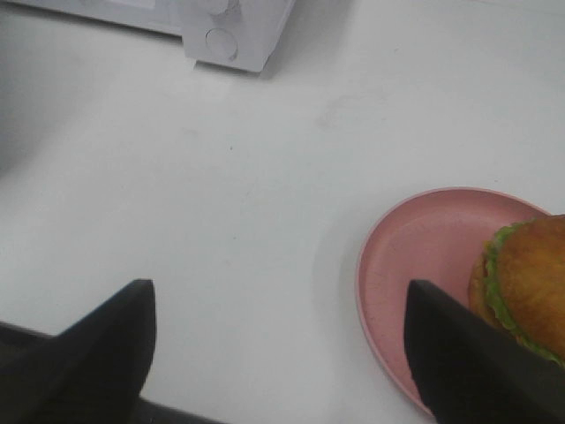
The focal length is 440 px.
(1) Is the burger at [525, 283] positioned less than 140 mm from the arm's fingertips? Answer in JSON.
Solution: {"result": false}
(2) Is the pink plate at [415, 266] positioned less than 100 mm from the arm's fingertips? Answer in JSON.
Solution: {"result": false}
